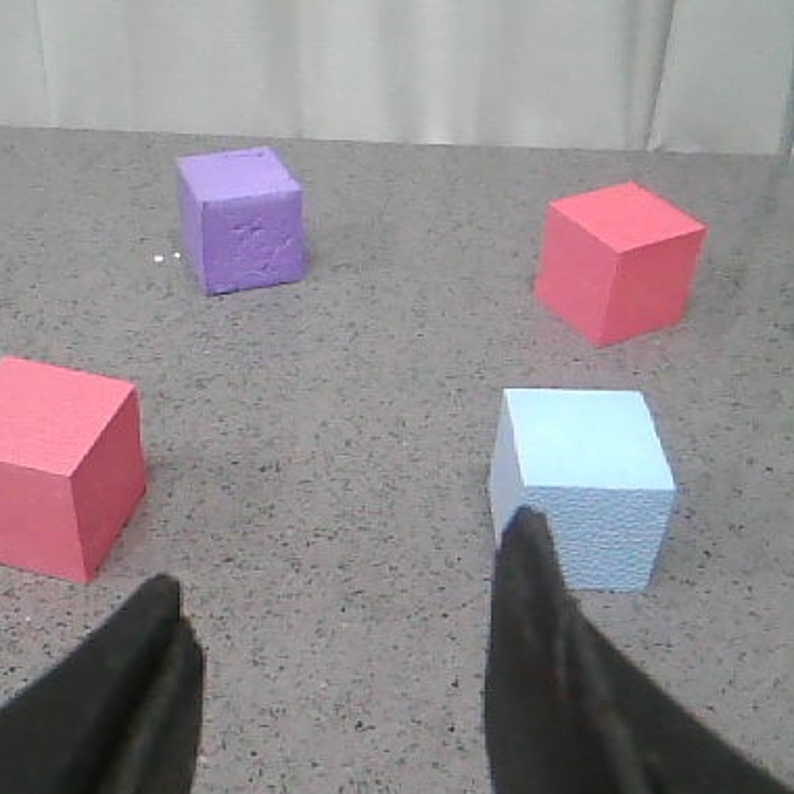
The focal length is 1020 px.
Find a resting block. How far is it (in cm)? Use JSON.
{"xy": [619, 255], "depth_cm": 53.0}
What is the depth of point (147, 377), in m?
0.533
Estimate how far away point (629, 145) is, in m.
0.771
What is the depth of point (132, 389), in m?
0.425
